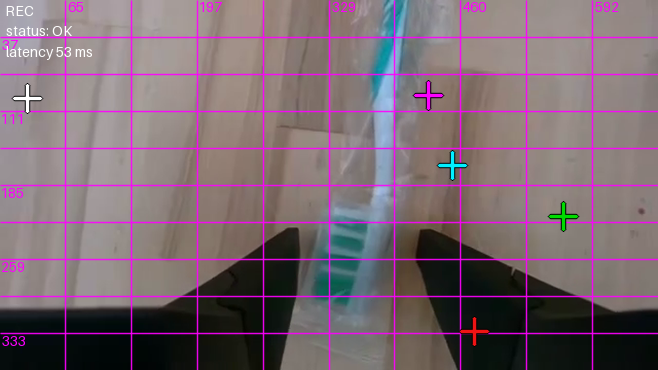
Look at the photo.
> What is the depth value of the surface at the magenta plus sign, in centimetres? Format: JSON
{"answer_cm": 10.3}
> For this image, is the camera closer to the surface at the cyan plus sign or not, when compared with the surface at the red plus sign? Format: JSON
{"answer": false}
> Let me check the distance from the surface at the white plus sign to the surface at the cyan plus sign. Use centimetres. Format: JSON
{"answer_cm": 14.4}
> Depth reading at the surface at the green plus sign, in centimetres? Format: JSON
{"answer_cm": 10.0}
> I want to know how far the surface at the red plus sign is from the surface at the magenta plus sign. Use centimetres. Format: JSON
{"answer_cm": 6.7}
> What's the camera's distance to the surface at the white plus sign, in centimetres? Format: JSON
{"answer_cm": 11.3}
